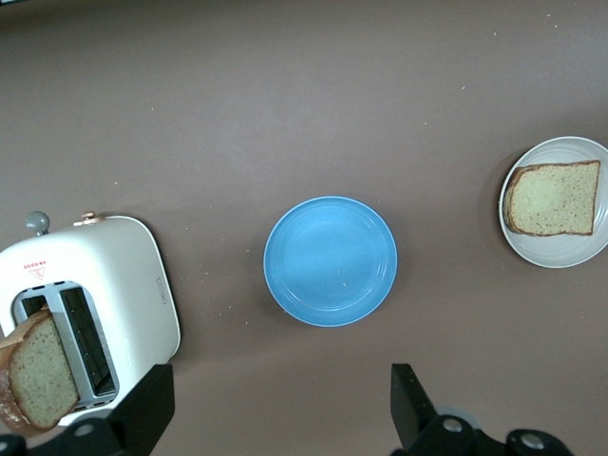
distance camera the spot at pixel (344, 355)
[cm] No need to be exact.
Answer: Roughly 59 centimetres from the viewpoint.
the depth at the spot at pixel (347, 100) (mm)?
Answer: The depth is 534 millimetres.
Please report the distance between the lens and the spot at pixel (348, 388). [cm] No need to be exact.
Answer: About 60 centimetres from the camera.
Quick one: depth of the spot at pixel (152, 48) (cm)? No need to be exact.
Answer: Around 51 centimetres.
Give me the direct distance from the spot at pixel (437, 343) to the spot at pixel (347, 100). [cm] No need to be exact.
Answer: The distance is about 41 centimetres.
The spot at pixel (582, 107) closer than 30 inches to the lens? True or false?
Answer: True.
